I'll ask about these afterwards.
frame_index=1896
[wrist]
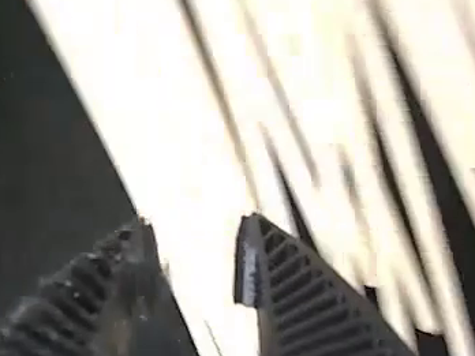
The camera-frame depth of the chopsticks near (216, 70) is 18.2 centimeters.
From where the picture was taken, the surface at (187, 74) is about 18.0 centimeters away.
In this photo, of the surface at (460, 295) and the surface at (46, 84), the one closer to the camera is the surface at (46, 84).
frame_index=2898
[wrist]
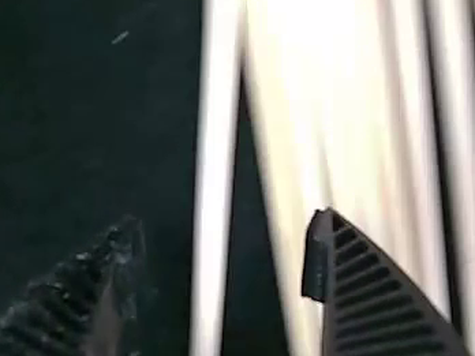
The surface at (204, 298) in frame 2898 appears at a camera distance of 14.2 centimeters.
